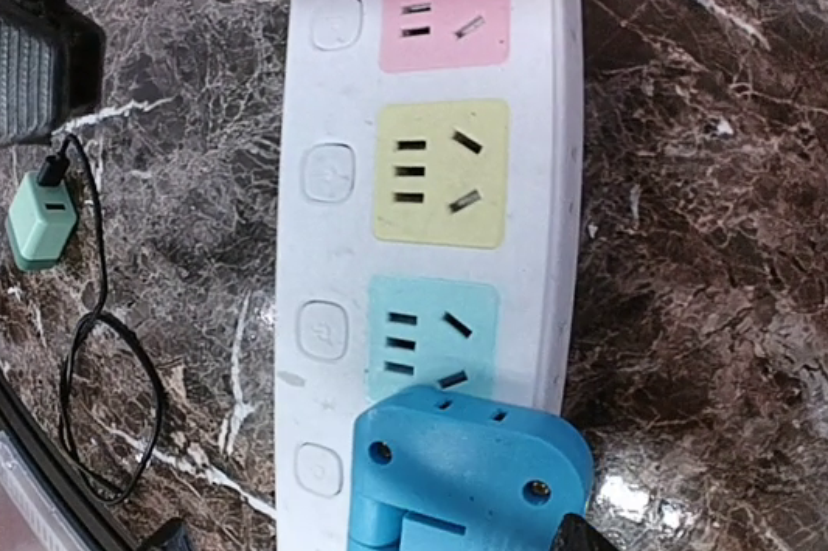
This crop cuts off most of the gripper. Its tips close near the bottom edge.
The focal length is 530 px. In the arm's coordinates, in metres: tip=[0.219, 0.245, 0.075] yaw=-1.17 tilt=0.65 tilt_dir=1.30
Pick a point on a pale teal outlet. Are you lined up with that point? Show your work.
Pale teal outlet: pixel (434, 328)
Going straight down, the gripper lands at: (419, 508)
Gap right in the image ≈ -0.006 m (measured in the arm's xy plane; from this camera angle, the point appears right of the landing spot)
Gap up in the image ≈ 0.038 m
Image right, in the arm's axes = (cos(yaw), sin(yaw)) = (cos(-1.17), sin(-1.17)) = (0.390, -0.921)
Image up, in the arm's axes = (-sin(yaw), cos(yaw)) = (0.921, 0.390)
Move = gap right × image right + gap up × image up = -0.006 × (0.390, -0.921) + 0.038 × (0.921, 0.390) = (0.033, 0.020) m
Goal = tip + move = (0.219, 0.245) + (0.033, 0.020) = (0.252, 0.265) m
Length of the move = √(0.033² + 0.020²) = 0.039 m
Lined up (within 0.02 m)? 0.039 ≥ 0.02, so no
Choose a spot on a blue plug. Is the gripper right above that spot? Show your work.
Blue plug: pixel (468, 483)
Going straight down, the gripper lands at: (419, 508)
Gap right in the image ≈ 0.011 m
Gap up in the image ≈ 0.008 m
Image right, in the arm's axes = (cos(yaw), sin(yaw)) = (cos(-1.17), sin(-1.17)) = (0.390, -0.921)
Image up, in the arm's axes = (-sin(yaw), cos(yaw)) = (0.921, 0.390)
Move = gap right × image right + gap up × image up = 0.011 × (0.390, -0.921) + 0.008 × (0.921, 0.390) = (0.012, -0.007) m
Goal = tip + move = (0.219, 0.245) + (0.012, -0.007) = (0.231, 0.238) m
Length of the move = √(0.012² + (-0.007)²) = 0.014 m
Lined up (within 0.02 m)? 0.014 < 0.02, so yes
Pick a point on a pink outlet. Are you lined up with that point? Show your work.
Pink outlet: pixel (446, 14)
Going straight down, the gripper lands at: (419, 508)
Gap right in the image ≈ 0.000 m
Gap up in the image ≈ 0.113 m
Image right, in the arm's axes = (cos(yaw), sin(yaw)) = (cos(-1.17), sin(-1.17)) = (0.390, -0.921)
Image up, in the arm's axes = (-sin(yaw), cos(yaw)) = (0.921, 0.390)
Move = gap right × image right + gap up × image up = 0.000 × (0.390, -0.921) + 0.113 × (0.921, 0.390) = (0.104, 0.044) m
Goal = tip + move = (0.219, 0.245) + (0.104, 0.044) = (0.323, 0.289) m
Length of the move = √(0.104² + 0.044²) = 0.113 m
Lined up (within 0.02 m)? 0.113 ≥ 0.02, so no
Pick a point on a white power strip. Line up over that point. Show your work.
White power strip: pixel (344, 277)
Going straight down, the gripper lands at: (419, 508)
Gap right in the image ≈ -0.030 m
Gap up in the image ≈ 0.050 m
Image right, in the arm's axes = (cos(yaw), sin(yaw)) = (cos(-1.17), sin(-1.17)) = (0.390, -0.921)
Image up, in the arm's axes = (-sin(yaw), cos(yaw)) = (0.921, 0.390)
Move = gap right × image right + gap up × image up = -0.030 × (0.390, -0.921) + 0.050 × (0.921, 0.390) = (0.034, 0.047) m
Goal = tip + move = (0.219, 0.245) + (0.034, 0.047) = (0.253, 0.292) m
Length of the move = √(0.034² + 0.047²) = 0.058 m
Already lined up (within 0.02 m)? 0.058 ≥ 0.02, so no
